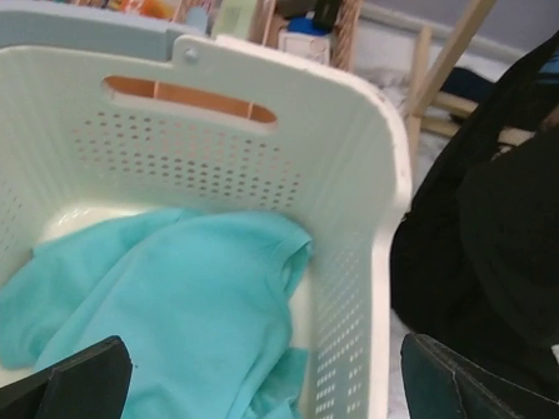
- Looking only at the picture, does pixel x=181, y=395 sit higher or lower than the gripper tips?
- Lower.
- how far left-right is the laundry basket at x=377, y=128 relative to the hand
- 6.2 centimeters right.
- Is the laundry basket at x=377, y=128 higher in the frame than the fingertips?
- Yes.
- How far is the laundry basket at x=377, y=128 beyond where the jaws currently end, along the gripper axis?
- Approximately 17.7 centimeters.
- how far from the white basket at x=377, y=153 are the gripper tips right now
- Approximately 18.6 centimeters.
